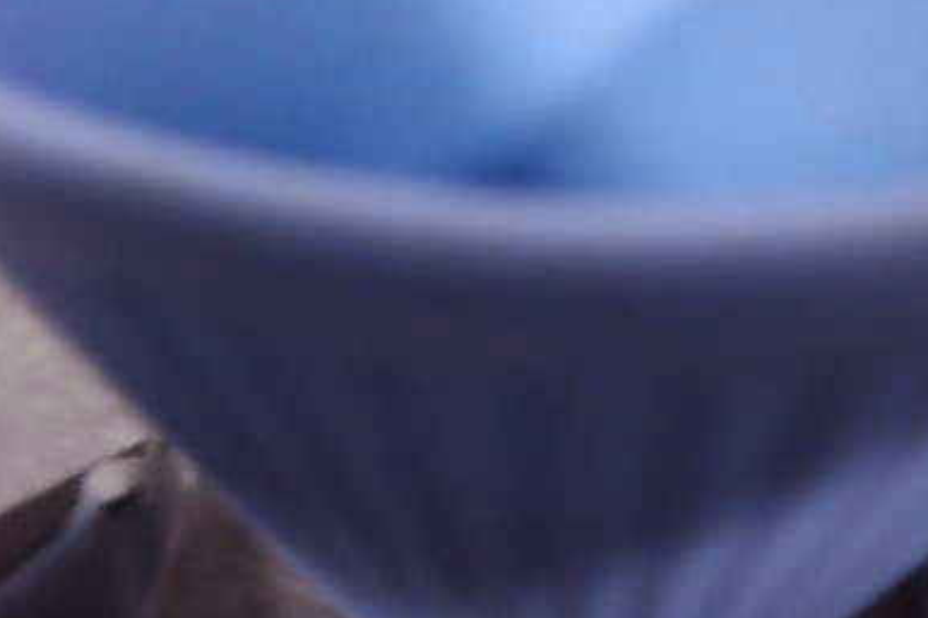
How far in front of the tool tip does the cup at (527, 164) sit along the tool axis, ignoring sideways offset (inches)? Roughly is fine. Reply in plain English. 1 inch from the fingertips.
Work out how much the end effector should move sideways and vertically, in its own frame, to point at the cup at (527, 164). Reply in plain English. Shift 0.2 cm left and 3.1 cm up.
